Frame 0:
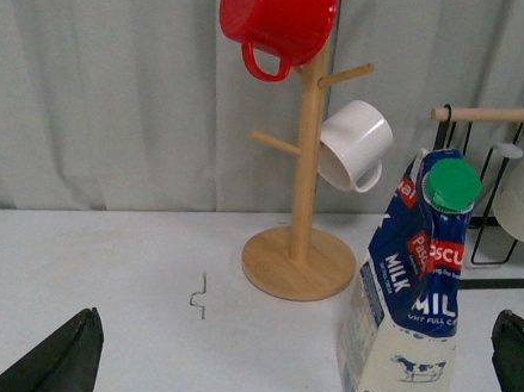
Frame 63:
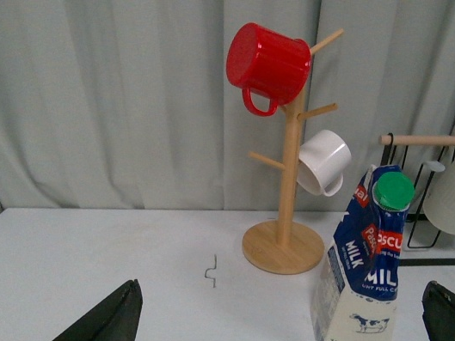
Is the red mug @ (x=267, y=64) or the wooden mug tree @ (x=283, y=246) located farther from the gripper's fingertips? wooden mug tree
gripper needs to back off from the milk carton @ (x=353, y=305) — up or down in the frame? up
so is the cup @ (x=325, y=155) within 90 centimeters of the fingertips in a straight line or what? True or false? True
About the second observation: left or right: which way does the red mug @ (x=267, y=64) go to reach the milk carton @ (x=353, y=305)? right
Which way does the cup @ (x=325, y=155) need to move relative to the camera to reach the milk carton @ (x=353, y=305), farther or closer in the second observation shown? closer
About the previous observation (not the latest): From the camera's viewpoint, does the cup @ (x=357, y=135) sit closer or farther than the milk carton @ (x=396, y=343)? farther
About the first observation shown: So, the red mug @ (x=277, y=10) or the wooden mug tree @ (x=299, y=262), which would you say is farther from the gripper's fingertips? wooden mug tree
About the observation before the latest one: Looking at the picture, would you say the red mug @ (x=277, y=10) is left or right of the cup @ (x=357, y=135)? left
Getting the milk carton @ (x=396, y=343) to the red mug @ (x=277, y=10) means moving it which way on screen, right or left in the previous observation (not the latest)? left
